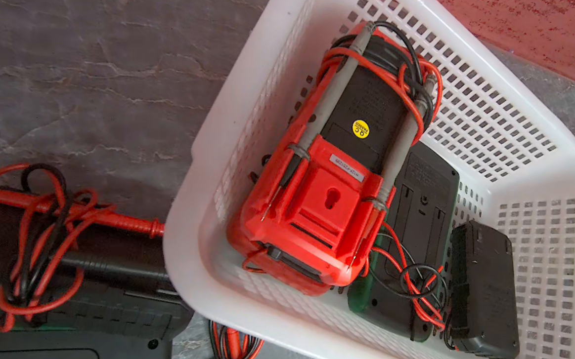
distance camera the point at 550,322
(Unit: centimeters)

26.8

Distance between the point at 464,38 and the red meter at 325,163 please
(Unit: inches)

6.9

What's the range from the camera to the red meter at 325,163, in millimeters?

204

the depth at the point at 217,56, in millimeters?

304

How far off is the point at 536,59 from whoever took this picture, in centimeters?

53.0

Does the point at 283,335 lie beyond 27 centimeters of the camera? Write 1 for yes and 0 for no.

0

